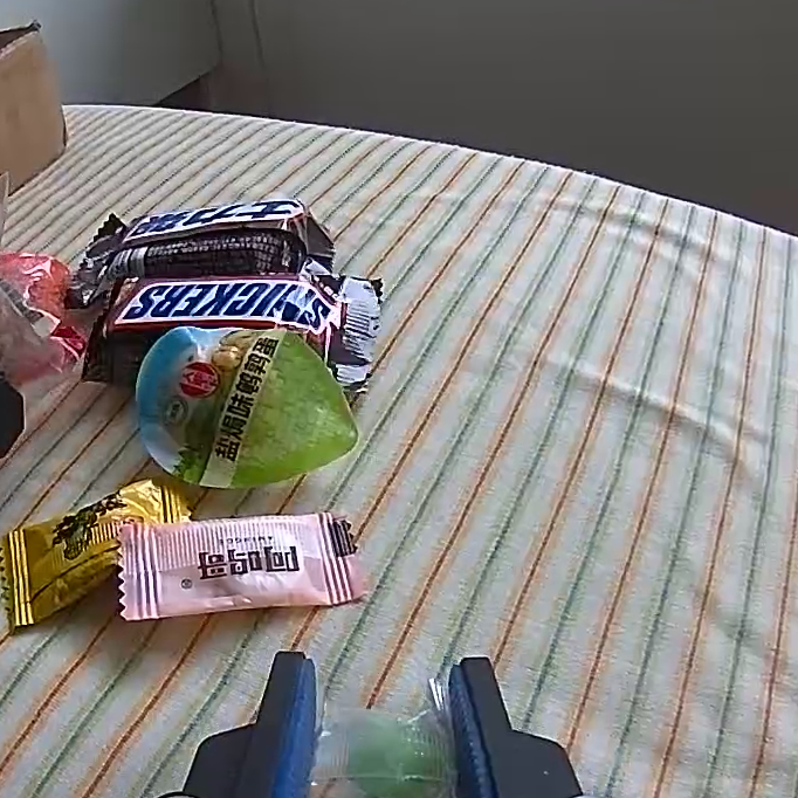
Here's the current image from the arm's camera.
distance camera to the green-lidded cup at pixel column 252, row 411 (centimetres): 15.9
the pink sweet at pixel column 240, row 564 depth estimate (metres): 0.142
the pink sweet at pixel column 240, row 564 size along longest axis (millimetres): 50
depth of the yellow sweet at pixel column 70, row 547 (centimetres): 14.5
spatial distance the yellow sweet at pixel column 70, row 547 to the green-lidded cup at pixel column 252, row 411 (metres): 0.050
